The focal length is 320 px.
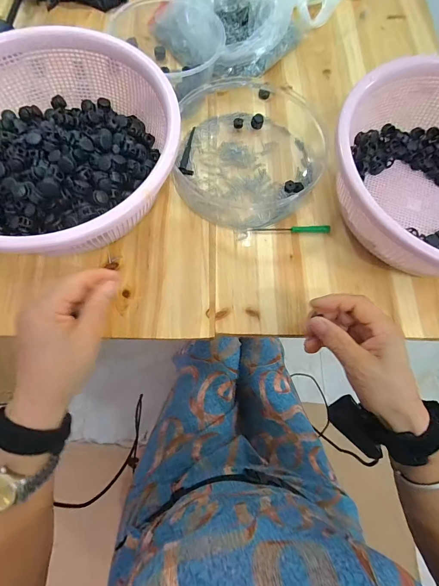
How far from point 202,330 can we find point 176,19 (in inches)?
17.67

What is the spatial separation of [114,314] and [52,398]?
123 millimetres

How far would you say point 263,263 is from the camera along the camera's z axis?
1.288 feet

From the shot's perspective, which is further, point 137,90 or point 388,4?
point 388,4

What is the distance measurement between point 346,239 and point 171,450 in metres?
0.41

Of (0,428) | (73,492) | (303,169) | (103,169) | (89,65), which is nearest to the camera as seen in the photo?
(0,428)

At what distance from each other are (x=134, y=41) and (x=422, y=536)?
29.14 inches

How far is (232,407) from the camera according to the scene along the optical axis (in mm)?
577

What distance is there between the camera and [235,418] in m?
0.57

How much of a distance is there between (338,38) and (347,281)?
42.8cm

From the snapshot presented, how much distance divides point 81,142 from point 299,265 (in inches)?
11.71

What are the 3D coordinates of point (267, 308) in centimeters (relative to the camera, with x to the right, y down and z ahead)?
(5.7, 1.8, 37.4)

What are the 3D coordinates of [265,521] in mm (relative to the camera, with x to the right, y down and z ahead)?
(43, 212, 294)

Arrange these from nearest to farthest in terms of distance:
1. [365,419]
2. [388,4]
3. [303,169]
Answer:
1. [365,419]
2. [303,169]
3. [388,4]

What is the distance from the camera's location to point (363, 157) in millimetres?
420

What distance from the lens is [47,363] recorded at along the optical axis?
257 mm

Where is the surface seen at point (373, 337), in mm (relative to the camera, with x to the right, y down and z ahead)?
(140, 40, 286)

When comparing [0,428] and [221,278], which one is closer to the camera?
[0,428]

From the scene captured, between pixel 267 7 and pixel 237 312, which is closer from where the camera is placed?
pixel 237 312

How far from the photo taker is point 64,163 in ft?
1.11

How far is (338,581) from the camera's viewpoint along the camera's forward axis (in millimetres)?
216

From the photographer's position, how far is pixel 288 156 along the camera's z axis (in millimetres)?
445

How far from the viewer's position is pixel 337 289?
386mm
